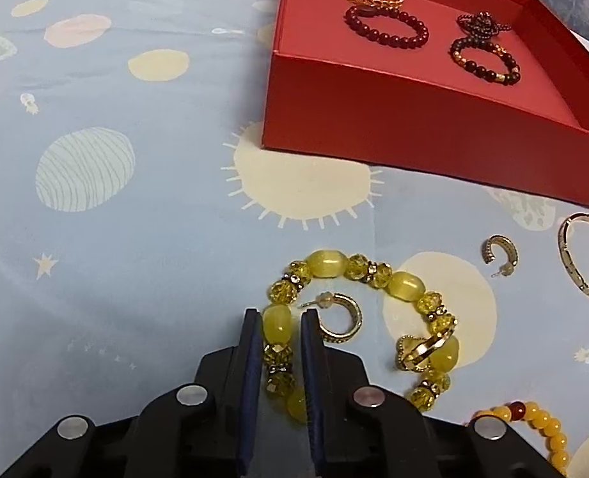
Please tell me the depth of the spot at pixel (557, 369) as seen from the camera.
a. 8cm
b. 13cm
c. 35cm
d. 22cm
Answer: b. 13cm
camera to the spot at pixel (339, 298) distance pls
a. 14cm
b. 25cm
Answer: a. 14cm
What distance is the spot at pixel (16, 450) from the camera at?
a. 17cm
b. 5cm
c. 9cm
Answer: c. 9cm
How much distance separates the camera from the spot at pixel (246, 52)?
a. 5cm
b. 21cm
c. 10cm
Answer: b. 21cm
